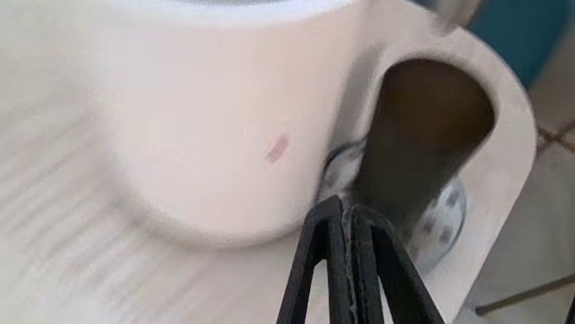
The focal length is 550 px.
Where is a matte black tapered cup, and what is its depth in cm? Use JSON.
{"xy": [435, 115], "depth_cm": 37.6}
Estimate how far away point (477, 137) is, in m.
0.351
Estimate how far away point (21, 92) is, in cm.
52.2
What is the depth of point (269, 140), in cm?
33.5
